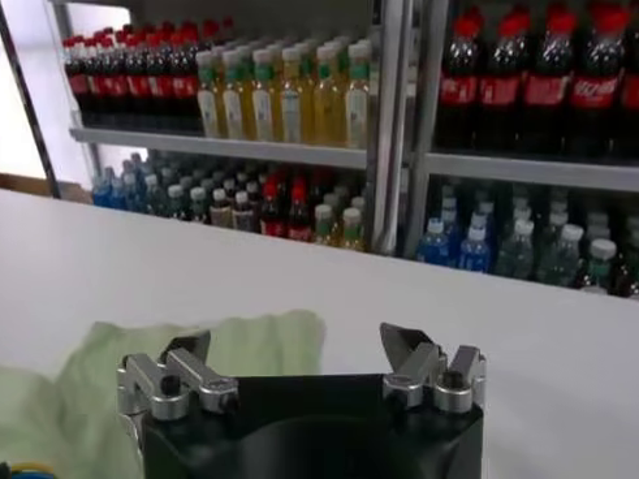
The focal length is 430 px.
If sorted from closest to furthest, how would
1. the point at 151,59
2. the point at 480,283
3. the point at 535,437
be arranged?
the point at 535,437 < the point at 480,283 < the point at 151,59

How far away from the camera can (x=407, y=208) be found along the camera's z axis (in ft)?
2.989

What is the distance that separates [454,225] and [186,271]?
27.71 inches

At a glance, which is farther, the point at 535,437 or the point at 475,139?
the point at 475,139

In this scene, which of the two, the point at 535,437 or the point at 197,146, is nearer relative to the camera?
the point at 535,437

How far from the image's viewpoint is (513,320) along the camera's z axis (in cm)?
32.2

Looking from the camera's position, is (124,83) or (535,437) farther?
(124,83)

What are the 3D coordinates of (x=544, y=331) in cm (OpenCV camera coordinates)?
(15.7, 6.4, 31.2)

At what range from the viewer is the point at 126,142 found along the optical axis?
111.8 cm

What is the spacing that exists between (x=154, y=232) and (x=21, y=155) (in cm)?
241.9

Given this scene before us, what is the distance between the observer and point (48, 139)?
84.94 inches

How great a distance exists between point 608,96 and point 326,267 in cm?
63.0

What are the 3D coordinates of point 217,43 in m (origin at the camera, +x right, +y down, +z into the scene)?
(-0.257, -0.494, 1.074)

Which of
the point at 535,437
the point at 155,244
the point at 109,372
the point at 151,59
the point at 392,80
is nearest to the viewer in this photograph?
the point at 535,437

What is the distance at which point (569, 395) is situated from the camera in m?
0.265

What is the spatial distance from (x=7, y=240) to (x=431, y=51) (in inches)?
28.65

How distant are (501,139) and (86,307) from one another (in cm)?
75.7

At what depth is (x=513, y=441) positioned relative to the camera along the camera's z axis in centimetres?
23.8

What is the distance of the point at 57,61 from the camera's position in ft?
6.307

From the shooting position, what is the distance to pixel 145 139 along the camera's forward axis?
1086mm

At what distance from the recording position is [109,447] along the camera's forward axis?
23.3cm

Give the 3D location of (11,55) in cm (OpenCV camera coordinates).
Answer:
(-77.3, -46.2, 102.3)

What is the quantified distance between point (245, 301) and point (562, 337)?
0.759ft
